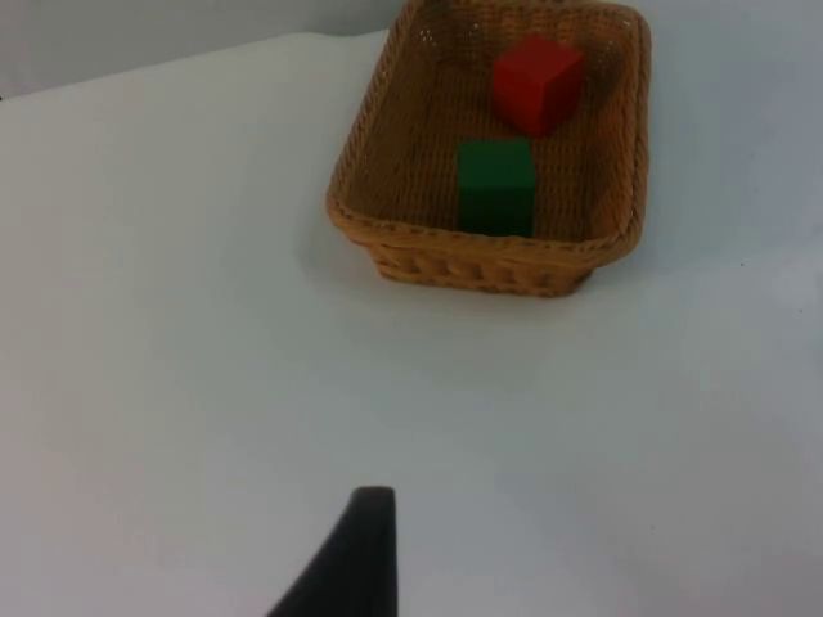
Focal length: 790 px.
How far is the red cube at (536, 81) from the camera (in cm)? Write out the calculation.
Real size ≈ 6.8 cm
Edges: (520, 129), (551, 41)
Apparent size = sqrt((551 - 520)^2 + (129 - 41)^2) = 93 px
Distance from the camera = focal length * real size / apparent size = 790 * 6.8 / 93 = 57.8 cm
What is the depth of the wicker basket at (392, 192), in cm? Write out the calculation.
Real size ≈ 19.4 cm
Edges: (352, 130), (646, 156)
Apparent size = sqrt((646 - 352)^2 + (156 - 130)^2) = 295 px
Distance from the camera = focal length * real size / apparent size = 790 * 19.4 / 295 = 52.0 cm
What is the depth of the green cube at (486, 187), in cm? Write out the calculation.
Real size ≈ 4.8 cm
Edges: (458, 187), (534, 187)
Apparent size = 534 - 458 = 76 px
Distance from the camera = focal length * real size / apparent size = 790 * 4.8 / 76 = 49.9 cm
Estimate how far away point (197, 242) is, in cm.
56.1
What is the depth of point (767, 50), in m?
0.699
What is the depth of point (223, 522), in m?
0.424
